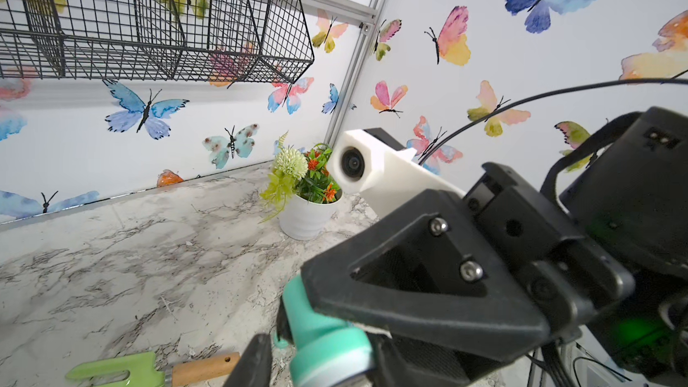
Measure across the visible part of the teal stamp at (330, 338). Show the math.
Actual size ≈ 2.2 cm
Edge pixels: (293, 342), (366, 335)
Size in the image = √((366 − 293)² + (342 − 335)²) = 73 px
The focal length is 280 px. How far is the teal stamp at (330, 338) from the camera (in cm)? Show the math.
Depth = focal length × actual size / size in the image = 280 × 2.2 / 73 = 8.4 cm
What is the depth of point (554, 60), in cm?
54.9
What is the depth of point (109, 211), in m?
0.498
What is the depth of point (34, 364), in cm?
31.8
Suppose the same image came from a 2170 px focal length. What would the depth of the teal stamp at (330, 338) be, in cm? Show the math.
Depth = focal length × actual size / size in the image = 2170 × 2.2 / 73 = 65.4 cm
